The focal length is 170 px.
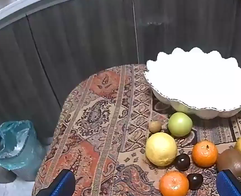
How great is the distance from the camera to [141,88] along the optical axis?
47.1 centimetres

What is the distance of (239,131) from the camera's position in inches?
11.76

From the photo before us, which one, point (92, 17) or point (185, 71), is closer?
point (185, 71)

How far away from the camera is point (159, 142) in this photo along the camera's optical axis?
261mm

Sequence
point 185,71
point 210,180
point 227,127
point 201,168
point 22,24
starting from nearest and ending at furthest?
1. point 210,180
2. point 201,168
3. point 227,127
4. point 185,71
5. point 22,24

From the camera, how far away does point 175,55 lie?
0.49m

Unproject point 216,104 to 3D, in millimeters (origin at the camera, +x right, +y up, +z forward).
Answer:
(232, -11, 370)

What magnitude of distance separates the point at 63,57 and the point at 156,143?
1.804 feet

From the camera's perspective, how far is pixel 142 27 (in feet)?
2.01

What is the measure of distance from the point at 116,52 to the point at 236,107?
0.51 m

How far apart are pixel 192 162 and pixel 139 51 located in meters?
0.51

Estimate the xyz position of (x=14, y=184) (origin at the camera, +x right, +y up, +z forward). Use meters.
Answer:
(-0.675, -0.486, 0.805)

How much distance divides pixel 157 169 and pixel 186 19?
580 millimetres

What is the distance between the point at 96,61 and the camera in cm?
68.7

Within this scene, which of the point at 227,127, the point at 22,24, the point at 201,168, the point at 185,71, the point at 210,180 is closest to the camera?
the point at 210,180

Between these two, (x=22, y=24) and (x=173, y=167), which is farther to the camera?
(x=22, y=24)

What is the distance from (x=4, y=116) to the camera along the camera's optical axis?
2.623ft

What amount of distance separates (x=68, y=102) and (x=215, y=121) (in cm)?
38.1

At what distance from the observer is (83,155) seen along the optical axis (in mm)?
320

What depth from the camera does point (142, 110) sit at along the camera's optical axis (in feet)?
1.31

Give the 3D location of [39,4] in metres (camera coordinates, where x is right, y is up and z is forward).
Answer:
(-0.308, 0.351, 0.513)

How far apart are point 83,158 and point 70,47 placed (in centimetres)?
47.0
